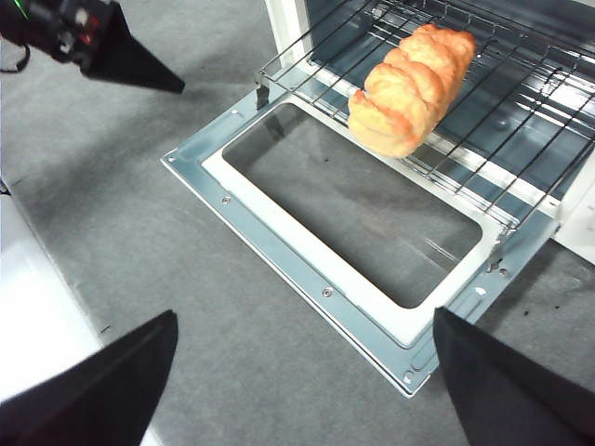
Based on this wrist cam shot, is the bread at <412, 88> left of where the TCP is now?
nope
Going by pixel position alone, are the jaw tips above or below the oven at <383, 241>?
below
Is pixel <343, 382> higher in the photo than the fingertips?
nope
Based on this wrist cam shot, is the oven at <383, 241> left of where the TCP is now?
nope
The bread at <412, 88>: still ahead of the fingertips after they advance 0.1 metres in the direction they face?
yep
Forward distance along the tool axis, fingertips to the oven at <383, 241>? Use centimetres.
22.2
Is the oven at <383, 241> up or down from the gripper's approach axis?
down
